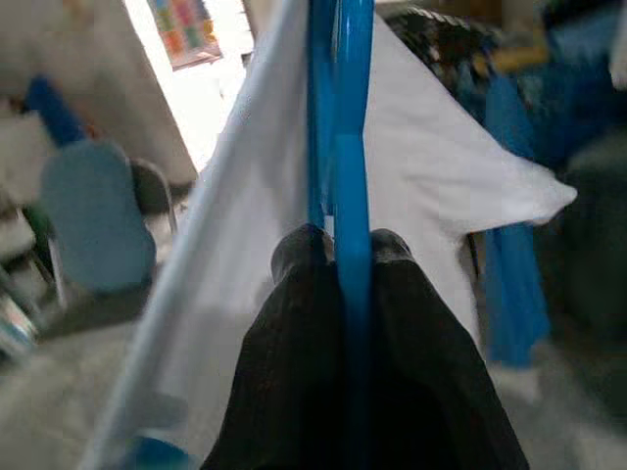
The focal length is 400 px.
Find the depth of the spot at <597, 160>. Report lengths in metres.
Somewhere near 0.855 metres.
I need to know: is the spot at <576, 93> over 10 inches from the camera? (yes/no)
yes
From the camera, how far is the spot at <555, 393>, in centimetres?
Looks like 93.5 centimetres.
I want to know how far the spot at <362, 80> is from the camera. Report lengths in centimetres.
The spot at <362, 80> sits about 8.8 centimetres away.
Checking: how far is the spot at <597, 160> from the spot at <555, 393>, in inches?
Straight line: 21.5 inches.
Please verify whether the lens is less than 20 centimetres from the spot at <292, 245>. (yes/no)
yes
